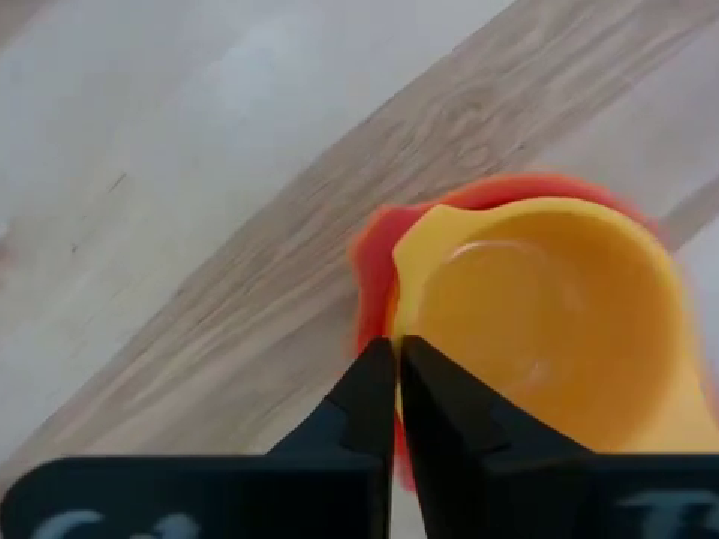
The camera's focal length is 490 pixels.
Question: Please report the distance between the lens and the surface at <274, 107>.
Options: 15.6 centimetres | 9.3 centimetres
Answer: 15.6 centimetres

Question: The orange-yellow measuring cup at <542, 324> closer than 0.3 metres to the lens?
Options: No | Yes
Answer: Yes

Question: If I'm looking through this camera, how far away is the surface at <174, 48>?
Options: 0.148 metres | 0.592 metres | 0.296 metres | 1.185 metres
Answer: 0.148 metres

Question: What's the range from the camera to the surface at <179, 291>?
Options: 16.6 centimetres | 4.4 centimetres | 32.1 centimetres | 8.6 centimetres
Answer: 16.6 centimetres

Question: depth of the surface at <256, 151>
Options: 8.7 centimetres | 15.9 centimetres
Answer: 15.9 centimetres

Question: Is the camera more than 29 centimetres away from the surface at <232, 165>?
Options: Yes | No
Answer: No

